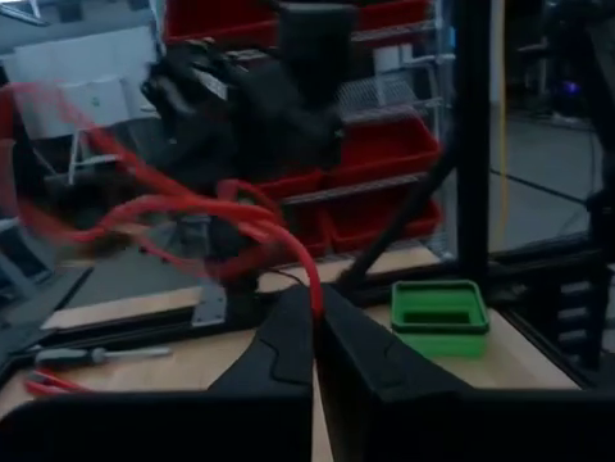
Query: Is it more than 270 centimeters from the camera to point (x=523, y=67)?
Result: yep
Query: Who's farther from the camera here, point (x=13, y=388) or point (x=570, y=182)? Answer in a sentence.
Result: Point (x=570, y=182) lies farther out.
Query: Does the gap between the lens and point (x=347, y=114) exceed 90 centimeters?
Result: yep
